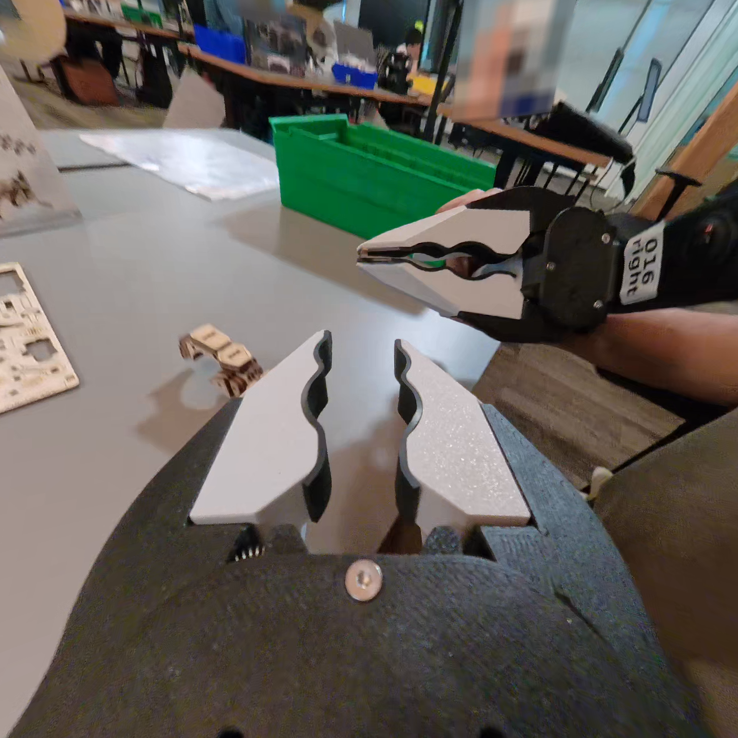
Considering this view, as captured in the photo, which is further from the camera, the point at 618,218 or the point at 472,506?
the point at 618,218

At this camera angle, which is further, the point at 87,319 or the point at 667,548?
the point at 87,319

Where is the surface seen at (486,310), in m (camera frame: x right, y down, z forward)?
(0.069, -0.034, 0.182)

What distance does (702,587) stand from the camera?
0.442ft

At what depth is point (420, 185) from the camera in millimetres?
370

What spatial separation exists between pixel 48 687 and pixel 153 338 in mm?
246

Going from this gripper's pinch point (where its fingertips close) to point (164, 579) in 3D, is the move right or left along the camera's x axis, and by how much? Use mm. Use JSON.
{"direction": "left", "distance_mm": 35}

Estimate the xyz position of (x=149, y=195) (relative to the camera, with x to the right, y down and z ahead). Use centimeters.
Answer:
(-29.1, -23.0, 41.0)

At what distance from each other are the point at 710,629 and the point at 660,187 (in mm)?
2804

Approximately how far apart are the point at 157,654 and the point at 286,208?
1.709ft

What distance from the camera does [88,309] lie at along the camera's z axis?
9.91 inches

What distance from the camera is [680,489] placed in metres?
0.159

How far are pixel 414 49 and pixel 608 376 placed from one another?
4218mm

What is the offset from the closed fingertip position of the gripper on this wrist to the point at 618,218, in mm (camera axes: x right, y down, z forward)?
(1470, -869, 1670)

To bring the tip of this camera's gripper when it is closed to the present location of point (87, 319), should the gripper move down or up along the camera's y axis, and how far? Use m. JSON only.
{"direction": "up", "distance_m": 0.025}

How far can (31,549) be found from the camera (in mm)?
143

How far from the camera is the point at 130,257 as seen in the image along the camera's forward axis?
0.310 metres

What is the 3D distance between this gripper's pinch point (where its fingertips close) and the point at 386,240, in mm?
58

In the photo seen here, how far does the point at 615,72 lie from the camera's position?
81.59 inches

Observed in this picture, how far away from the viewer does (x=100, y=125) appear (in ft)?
8.830

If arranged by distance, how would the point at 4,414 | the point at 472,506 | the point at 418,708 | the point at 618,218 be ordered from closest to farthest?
the point at 418,708, the point at 472,506, the point at 4,414, the point at 618,218

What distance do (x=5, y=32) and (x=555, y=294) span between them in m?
0.525

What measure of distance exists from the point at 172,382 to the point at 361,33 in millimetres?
4056

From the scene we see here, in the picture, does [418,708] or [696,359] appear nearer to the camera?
[418,708]

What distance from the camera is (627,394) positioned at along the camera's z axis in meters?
1.529

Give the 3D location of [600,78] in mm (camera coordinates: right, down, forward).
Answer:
(3636, -4546, 4853)

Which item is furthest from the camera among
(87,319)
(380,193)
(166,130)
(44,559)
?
(166,130)
